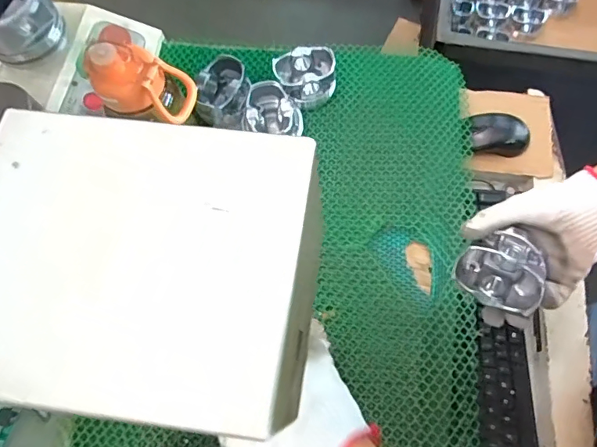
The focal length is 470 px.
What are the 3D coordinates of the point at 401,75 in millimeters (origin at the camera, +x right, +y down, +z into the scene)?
(145, -208, 642)

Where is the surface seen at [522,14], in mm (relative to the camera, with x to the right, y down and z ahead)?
(541, -506, 1086)

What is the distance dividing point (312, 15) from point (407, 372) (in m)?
1.542

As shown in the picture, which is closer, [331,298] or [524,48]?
[331,298]

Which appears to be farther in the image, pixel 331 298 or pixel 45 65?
pixel 45 65

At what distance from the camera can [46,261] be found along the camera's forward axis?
0.516 ft

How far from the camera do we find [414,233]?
55.7 centimetres

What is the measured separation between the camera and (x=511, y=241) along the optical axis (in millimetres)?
433

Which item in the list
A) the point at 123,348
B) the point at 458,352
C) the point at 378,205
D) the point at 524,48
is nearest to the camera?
the point at 123,348

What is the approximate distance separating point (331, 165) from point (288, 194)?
45.0 centimetres

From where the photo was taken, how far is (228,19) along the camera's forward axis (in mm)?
1753

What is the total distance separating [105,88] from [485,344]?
20.90 inches

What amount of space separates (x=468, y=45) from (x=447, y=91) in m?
0.187

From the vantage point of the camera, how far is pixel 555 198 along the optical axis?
0.419 meters

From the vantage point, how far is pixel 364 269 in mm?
537

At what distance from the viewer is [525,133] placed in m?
0.640

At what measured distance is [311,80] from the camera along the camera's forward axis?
0.596 meters

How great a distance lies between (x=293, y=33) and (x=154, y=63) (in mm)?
1391

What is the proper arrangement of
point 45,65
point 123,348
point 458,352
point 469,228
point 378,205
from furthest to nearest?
point 45,65, point 378,205, point 458,352, point 469,228, point 123,348

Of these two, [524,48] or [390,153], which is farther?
[524,48]

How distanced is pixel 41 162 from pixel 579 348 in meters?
0.615

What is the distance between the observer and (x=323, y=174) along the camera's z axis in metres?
0.600

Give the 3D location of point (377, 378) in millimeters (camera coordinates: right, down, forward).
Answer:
(85, 166, 500)
